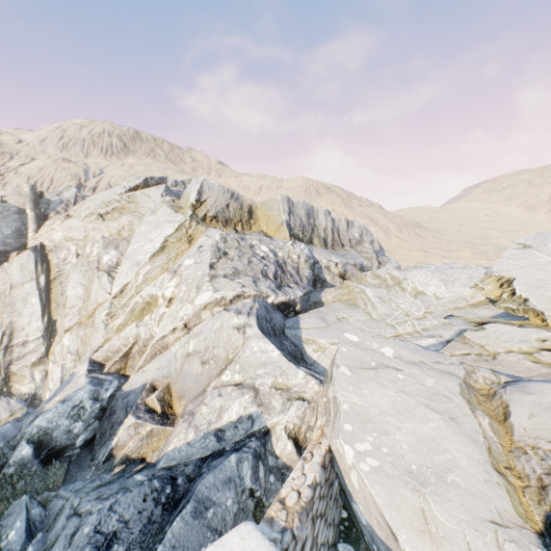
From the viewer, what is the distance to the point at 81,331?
21795mm

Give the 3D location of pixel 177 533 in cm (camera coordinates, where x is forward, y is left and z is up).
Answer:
(501, 161, -424)

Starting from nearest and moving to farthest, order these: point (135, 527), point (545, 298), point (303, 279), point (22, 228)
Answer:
point (135, 527) < point (545, 298) < point (303, 279) < point (22, 228)

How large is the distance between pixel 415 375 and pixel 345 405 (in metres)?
1.66

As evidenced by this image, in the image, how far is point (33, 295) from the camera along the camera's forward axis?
2619 cm

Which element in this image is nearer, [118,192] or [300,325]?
[300,325]

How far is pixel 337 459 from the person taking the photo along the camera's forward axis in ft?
18.1

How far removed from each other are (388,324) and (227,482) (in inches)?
300

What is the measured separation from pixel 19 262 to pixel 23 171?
48679 millimetres

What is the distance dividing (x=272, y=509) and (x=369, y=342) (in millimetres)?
4256

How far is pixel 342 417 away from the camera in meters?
5.52

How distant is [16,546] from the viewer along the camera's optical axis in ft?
22.0

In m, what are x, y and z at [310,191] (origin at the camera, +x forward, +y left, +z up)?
(73.40, -8.27, 19.98)

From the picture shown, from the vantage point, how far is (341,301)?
16.6 metres

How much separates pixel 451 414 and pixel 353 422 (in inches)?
66.2

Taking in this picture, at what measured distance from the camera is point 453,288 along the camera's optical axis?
12.3m

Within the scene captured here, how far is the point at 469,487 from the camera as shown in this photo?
437 centimetres

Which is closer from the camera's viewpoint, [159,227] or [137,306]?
[137,306]

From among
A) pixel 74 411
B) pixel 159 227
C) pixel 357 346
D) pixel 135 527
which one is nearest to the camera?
pixel 135 527

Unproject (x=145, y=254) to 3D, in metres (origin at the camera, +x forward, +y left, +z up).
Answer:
(21.28, 9.06, 1.45)

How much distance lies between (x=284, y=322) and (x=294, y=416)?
6450 mm

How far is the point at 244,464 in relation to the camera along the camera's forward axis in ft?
20.4

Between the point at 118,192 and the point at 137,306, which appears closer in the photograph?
the point at 137,306
